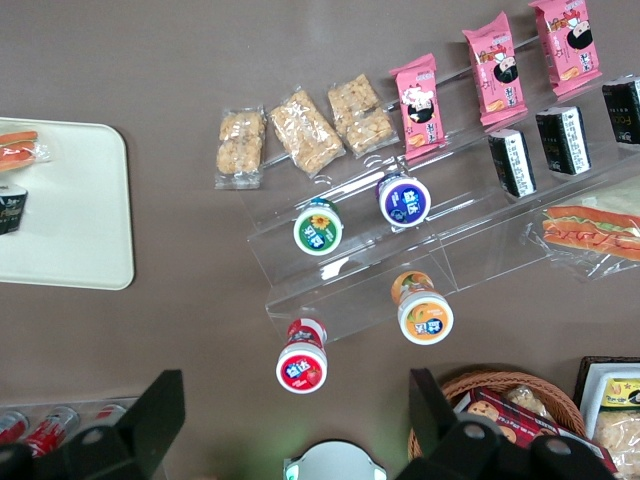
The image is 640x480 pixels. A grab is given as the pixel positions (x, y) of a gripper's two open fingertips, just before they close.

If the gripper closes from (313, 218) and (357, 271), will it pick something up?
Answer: No

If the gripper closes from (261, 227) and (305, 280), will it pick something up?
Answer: No

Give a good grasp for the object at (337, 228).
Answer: [[288, 220], [349, 231]]

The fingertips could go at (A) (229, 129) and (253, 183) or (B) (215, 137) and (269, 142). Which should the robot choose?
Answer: B

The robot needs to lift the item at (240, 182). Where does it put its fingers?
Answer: [[212, 147], [270, 148]]

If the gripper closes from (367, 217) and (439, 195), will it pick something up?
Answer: Yes

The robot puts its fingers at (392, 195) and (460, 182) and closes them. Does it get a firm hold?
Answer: No

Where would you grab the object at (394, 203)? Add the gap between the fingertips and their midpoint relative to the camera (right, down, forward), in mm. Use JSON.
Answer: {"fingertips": [[378, 221], [424, 175]], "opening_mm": 74, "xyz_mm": [90, -49, 453]}

